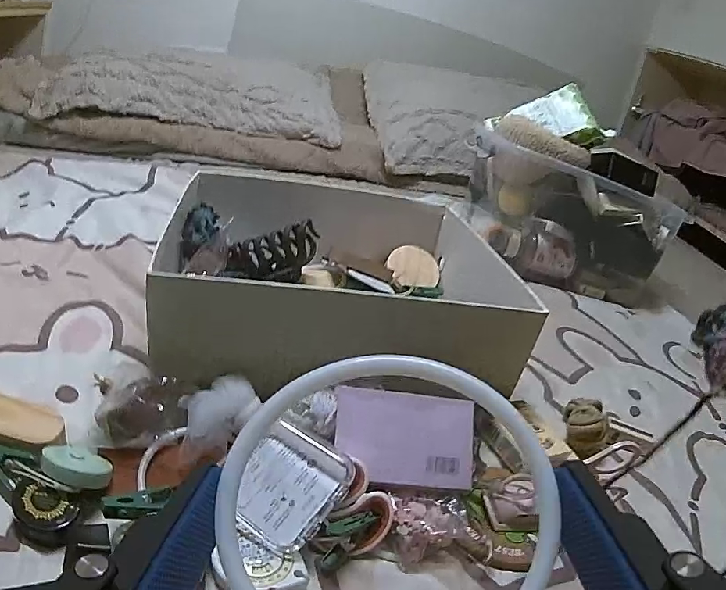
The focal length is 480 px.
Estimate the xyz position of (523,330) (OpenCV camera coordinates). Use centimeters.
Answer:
(13.1, 2.7, 37.6)

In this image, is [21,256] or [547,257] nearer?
[21,256]

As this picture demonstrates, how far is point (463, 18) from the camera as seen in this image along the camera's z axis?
1.300 meters

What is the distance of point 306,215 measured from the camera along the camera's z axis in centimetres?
56.8

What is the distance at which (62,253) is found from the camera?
50.7cm

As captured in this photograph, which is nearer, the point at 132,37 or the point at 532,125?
the point at 532,125

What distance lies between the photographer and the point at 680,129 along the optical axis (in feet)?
4.312

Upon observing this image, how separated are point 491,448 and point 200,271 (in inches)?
11.50

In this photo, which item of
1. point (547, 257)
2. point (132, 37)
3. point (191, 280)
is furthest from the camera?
point (132, 37)

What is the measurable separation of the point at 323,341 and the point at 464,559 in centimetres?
18.2

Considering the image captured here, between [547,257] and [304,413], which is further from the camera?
[547,257]

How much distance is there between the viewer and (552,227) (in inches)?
28.23

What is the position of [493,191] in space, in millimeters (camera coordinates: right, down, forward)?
(215, -174, 766)

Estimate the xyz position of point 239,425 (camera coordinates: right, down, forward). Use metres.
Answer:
(-0.083, 0.085, 0.304)

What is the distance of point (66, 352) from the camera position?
371 mm

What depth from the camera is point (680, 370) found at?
59.1cm

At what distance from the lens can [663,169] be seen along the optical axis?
4.595ft

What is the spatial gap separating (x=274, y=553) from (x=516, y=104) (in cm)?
129.1

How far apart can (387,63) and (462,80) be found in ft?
0.701

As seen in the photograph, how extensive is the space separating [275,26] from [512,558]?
53.71 inches

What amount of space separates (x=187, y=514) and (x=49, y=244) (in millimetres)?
565

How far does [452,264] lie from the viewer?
564 millimetres

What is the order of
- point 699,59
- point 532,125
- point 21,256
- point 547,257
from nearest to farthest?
point 21,256, point 532,125, point 547,257, point 699,59
